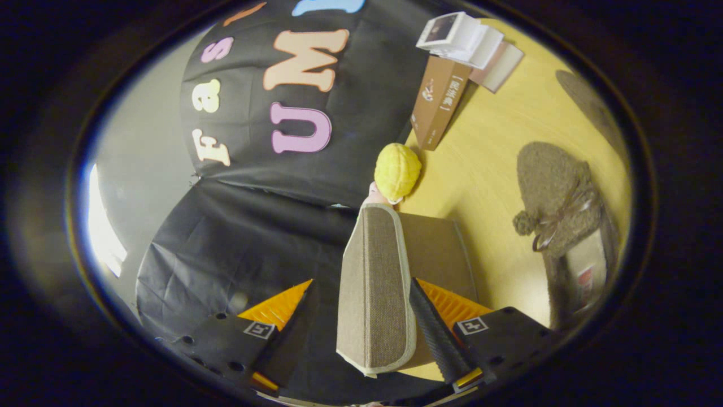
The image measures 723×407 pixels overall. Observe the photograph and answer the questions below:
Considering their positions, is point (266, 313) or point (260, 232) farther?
point (260, 232)

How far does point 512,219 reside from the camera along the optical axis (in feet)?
0.692

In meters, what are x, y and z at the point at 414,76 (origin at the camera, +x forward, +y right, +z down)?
(0.540, 0.198, -0.624)

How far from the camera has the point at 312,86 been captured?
587mm

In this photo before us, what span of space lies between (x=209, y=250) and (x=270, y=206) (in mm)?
462

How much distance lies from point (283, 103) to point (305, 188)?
59.6 cm

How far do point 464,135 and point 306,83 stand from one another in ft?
2.224

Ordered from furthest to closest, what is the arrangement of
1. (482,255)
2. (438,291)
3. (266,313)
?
(482,255) → (438,291) → (266,313)

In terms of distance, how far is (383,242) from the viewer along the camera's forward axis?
0.720ft

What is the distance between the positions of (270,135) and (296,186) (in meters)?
0.397

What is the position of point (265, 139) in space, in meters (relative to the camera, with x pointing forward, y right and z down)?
(0.805, -0.530, -0.430)

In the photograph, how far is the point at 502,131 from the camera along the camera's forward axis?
222mm

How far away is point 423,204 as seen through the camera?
0.469 metres

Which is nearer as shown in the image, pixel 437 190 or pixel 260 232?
pixel 437 190

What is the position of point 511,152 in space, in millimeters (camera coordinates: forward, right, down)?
(211, 229, -104)

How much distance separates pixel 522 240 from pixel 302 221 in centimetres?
94.7

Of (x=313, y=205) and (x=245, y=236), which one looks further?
(x=313, y=205)

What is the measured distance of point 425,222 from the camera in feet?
0.944

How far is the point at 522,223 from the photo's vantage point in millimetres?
192

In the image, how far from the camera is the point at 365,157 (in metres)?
0.920

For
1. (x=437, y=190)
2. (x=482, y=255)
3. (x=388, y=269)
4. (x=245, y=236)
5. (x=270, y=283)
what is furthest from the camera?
(x=245, y=236)

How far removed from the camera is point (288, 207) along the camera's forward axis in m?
0.983

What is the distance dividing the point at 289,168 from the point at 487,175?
3.223 ft
